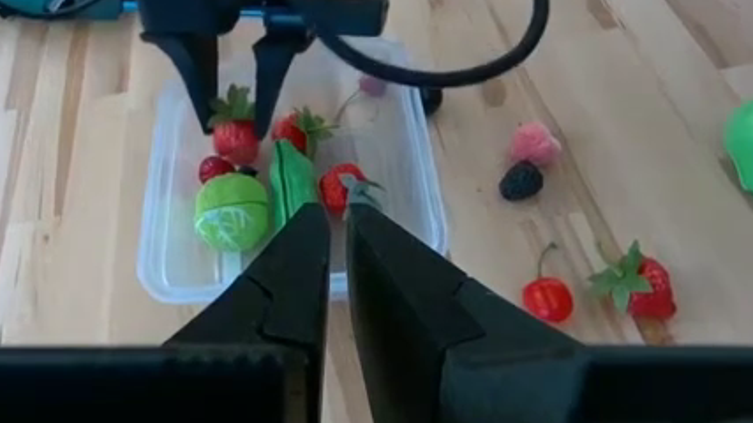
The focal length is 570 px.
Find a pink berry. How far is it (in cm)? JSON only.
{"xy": [535, 141], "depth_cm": 38.2}
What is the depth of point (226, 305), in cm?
6.7
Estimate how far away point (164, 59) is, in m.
0.520
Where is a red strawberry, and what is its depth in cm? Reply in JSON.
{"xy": [642, 286], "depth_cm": 31.1}
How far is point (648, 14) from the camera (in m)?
0.455
